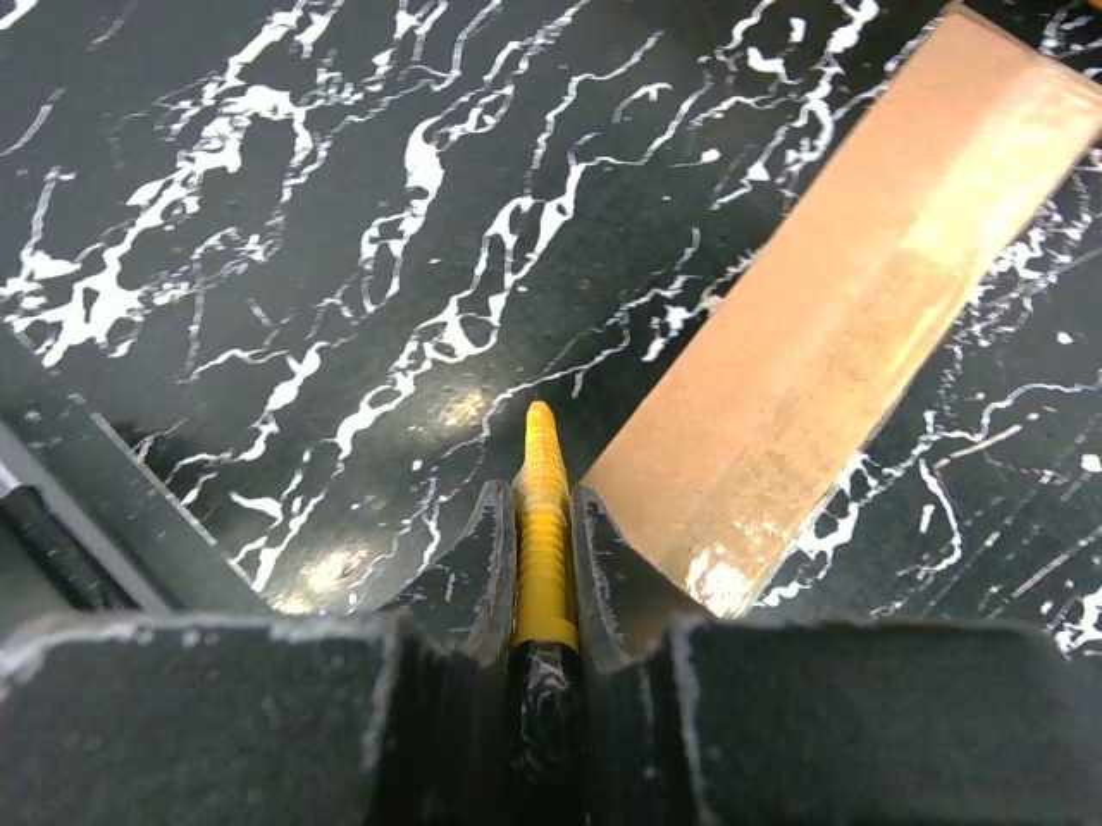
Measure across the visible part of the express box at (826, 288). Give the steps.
True size ~ 5.0 cm
Edge pixels: (767, 244), (924, 361)
Apparent size = sqrt((924 - 767)**2 + (361 - 244)**2) = 196 px
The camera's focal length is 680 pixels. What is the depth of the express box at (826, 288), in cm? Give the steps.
Distance from the camera = focal length * true size / apparent size = 680 * 5.0 / 196 = 17.3 cm
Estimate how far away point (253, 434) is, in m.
0.280
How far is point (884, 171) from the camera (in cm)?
17.8
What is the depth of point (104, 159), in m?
0.304
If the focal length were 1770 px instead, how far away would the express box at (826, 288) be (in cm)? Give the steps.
Distance from the camera = focal length * true size / apparent size = 1770 * 5.0 / 196 = 45.2 cm
